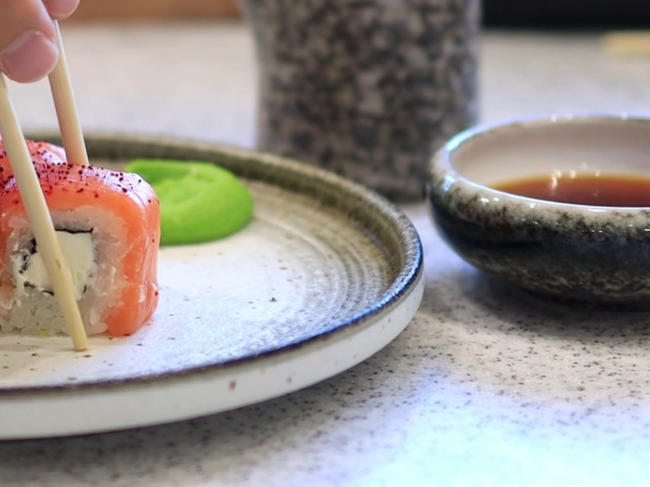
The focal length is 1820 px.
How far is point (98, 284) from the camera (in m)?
0.486
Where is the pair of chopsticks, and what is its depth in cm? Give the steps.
Position in the image: (31, 173)
Opposite edges: (54, 22), (76, 348)
Span in the image = √((76 - 54)² + (348 - 22)²) = 327 px
Real span ≈ 8.5 cm
Depth = focal length × real span / span in the image = 1820 × 8.5 / 327 = 47.3 cm
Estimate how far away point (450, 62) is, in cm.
59.5
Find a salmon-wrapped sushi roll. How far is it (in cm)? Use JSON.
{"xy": [89, 252], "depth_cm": 49.0}
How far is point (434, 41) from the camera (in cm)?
59.1
